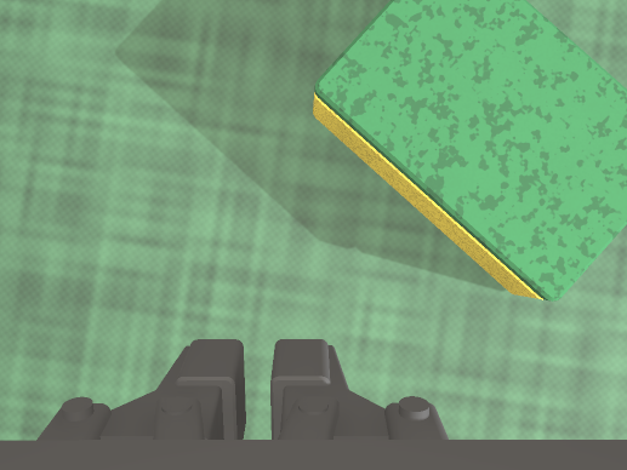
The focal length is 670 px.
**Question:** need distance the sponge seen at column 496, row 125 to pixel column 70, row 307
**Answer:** About 138 millimetres apart.

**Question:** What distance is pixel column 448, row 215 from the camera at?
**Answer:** It's about 184 millimetres away.

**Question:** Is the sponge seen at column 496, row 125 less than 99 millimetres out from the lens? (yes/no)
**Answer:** no

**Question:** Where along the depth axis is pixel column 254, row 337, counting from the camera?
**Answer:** Roughly 208 millimetres.

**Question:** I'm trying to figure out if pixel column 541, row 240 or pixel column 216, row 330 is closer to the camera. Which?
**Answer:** Pixel column 541, row 240, by the look of it.

